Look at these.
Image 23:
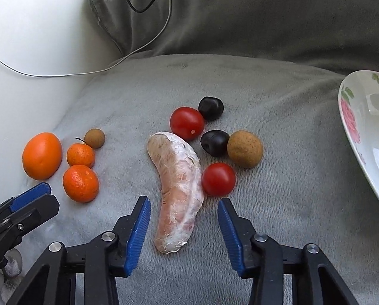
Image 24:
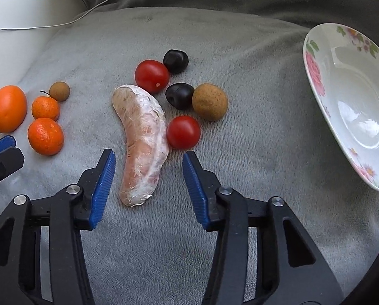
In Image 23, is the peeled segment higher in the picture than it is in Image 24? no
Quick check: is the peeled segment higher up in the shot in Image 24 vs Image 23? yes
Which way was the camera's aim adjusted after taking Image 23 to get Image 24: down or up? down
